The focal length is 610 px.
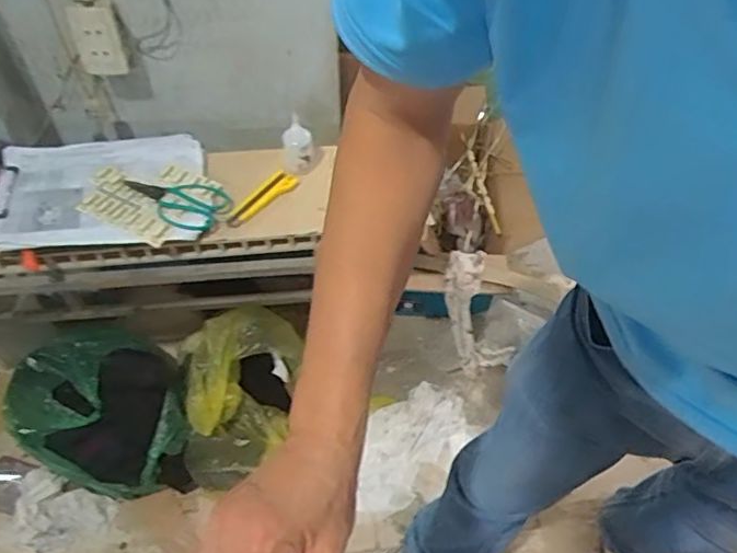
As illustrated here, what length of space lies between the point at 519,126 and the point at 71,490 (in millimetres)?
1212

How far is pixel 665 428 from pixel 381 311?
304 millimetres

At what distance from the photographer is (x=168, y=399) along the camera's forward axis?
1.20 meters

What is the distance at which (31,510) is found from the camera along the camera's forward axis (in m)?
1.18

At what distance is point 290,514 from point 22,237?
0.77 m

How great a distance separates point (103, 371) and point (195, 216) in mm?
400

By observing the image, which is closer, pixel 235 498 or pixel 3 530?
pixel 235 498

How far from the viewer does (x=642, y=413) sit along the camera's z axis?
0.55 meters

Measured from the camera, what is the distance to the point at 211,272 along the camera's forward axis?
1.04m

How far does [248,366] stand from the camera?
1266 mm

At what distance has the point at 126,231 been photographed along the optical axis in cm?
93.8

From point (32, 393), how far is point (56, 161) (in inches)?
18.09

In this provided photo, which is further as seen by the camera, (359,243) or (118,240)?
(118,240)

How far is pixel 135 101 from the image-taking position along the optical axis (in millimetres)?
1135

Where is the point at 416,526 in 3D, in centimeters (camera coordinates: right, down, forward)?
(8.4, 43.0, 105.5)

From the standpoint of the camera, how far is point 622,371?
54.7cm

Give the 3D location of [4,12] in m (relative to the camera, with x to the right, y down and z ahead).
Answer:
(-0.601, -0.438, 1.046)

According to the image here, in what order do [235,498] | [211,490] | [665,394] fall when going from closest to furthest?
1. [235,498]
2. [665,394]
3. [211,490]

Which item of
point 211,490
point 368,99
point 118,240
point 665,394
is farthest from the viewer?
point 211,490

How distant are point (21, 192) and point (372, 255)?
76.0cm

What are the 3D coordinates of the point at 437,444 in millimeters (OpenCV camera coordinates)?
(148, 357, 1300)

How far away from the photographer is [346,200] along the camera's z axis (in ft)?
1.44
